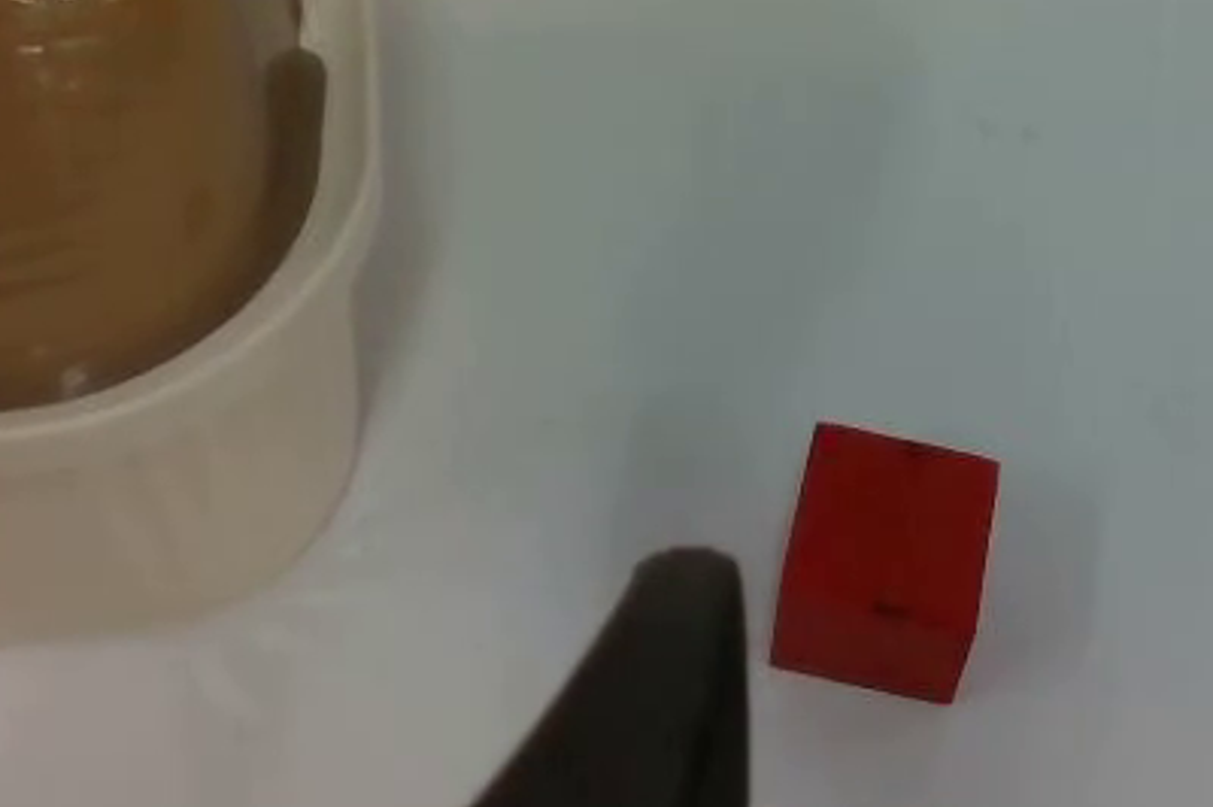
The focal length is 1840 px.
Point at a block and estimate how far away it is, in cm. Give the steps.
Pixel: (890, 559)
Edge pixels: (860, 685), (912, 441)
Size in pixels = √((912 − 860)² + (685 − 441)²) = 249 px
Physical size ≈ 6.7 cm
Distance from the camera = focal length × physical size ÷ size in pixels = 1840 × 6.7 ÷ 249 = 49.5 cm
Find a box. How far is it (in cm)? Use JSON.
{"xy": [319, 310], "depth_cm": 40.5}
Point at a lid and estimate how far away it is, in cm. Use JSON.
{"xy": [28, 1], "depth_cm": 36.9}
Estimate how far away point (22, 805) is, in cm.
45.8
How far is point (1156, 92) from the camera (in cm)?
63.8
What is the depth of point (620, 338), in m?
0.557
